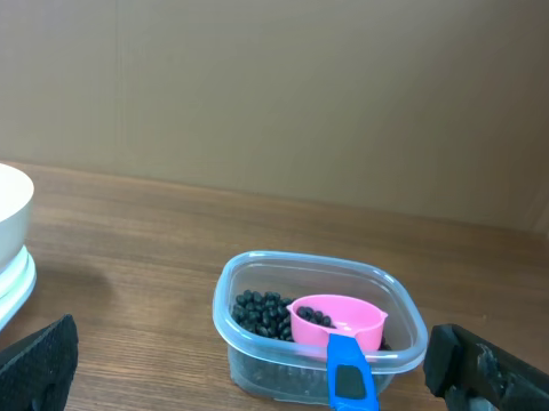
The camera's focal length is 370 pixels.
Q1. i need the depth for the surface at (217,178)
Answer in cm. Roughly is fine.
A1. 63 cm

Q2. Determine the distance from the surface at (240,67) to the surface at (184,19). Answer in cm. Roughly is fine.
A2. 10 cm

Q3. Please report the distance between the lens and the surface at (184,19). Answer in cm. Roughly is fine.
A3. 52 cm

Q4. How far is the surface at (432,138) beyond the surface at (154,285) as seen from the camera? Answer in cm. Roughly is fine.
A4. 23 cm

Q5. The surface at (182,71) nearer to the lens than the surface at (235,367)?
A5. No

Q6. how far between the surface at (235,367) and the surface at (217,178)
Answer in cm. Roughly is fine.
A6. 39 cm

